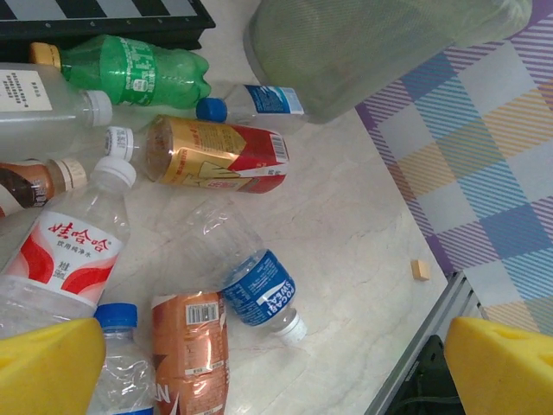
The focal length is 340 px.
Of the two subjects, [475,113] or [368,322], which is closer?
[368,322]

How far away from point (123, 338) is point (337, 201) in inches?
14.24

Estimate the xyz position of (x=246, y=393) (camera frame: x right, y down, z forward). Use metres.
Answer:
(-0.024, 0.175, 0.319)

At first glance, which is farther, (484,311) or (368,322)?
(484,311)

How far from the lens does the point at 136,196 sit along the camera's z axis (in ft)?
1.059

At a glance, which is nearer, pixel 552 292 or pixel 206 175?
pixel 206 175

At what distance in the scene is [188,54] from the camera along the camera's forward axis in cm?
35.4

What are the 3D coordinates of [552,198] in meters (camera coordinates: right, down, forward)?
(0.479, -0.017, 0.573)

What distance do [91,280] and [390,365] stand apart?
0.402 meters

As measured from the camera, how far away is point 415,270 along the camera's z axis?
1.895ft

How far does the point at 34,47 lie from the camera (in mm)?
270

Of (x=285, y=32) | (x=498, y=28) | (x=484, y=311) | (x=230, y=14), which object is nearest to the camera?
(x=498, y=28)

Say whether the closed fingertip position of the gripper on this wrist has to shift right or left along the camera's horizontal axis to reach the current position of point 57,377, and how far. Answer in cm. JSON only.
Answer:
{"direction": "left", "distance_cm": 4.8}

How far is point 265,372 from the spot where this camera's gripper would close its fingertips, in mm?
279

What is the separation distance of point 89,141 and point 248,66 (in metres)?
0.279

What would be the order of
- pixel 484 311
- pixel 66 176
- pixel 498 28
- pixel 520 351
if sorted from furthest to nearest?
1. pixel 484 311
2. pixel 498 28
3. pixel 66 176
4. pixel 520 351

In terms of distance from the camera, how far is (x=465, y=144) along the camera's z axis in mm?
633

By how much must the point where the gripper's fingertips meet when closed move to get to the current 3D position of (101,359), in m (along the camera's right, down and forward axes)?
(-0.048, 0.006, 0.000)

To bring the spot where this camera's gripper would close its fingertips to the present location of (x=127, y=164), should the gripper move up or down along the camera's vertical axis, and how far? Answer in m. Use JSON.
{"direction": "up", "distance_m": 0.072}

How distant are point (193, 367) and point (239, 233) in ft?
0.375

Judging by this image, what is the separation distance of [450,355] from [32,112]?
11.18 inches

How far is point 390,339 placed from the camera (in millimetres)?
479

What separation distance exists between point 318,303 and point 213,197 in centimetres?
20.0

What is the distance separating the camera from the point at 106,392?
0.212m

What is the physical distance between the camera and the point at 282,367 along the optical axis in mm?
353

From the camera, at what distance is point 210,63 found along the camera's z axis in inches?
17.95

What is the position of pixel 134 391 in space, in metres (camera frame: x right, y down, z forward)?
(-0.090, 0.120, 0.220)
